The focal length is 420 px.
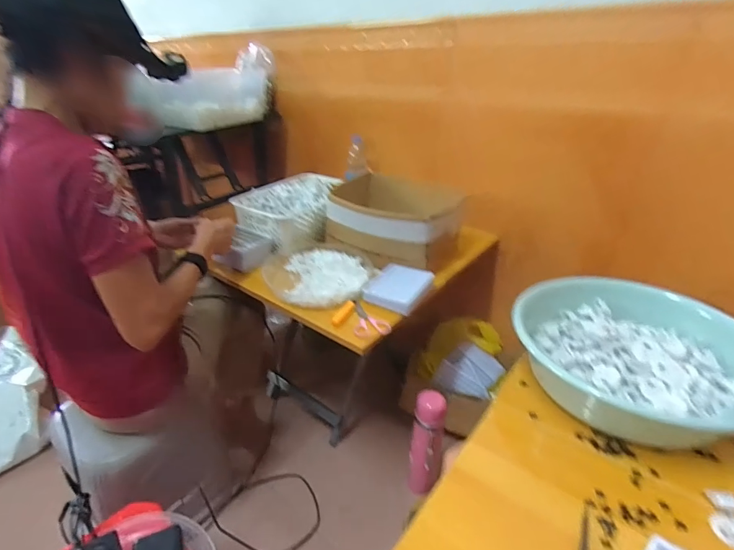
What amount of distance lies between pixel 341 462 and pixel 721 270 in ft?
3.010

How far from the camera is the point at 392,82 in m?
1.091

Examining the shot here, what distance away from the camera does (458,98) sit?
3.343 feet

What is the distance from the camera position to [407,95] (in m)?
1.088

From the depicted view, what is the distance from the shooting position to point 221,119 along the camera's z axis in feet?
3.701

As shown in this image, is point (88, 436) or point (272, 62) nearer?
point (88, 436)

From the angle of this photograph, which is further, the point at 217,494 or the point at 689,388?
the point at 217,494

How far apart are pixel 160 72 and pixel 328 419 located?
0.883m

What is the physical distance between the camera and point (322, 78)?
1.189 metres

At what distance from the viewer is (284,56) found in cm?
122.6

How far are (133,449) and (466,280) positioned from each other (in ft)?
3.202

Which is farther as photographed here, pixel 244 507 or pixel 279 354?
pixel 279 354

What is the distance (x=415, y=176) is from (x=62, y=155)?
83.9cm

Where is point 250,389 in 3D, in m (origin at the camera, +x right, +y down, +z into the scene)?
(-0.356, 0.346, 1.222)

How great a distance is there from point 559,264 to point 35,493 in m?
1.616

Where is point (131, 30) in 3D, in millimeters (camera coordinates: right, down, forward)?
(-381, -394, 631)

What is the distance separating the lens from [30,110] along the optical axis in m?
0.573

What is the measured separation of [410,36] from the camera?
3.346 ft

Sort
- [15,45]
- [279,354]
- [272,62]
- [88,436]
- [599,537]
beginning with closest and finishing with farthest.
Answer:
[599,537] → [15,45] → [88,436] → [279,354] → [272,62]

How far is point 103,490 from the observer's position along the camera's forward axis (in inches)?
27.58

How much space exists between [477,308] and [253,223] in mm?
723

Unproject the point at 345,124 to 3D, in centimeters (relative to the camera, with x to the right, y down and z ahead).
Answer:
(-6.8, -44.1, 121.7)

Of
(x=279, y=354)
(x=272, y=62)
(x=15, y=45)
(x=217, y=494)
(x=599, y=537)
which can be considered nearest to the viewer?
(x=599, y=537)
